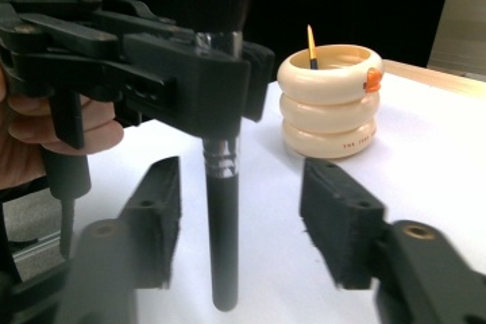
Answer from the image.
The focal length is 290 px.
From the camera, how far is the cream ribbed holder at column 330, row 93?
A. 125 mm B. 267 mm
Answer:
B.
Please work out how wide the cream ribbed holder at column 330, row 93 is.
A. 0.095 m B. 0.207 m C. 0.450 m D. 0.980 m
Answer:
A.
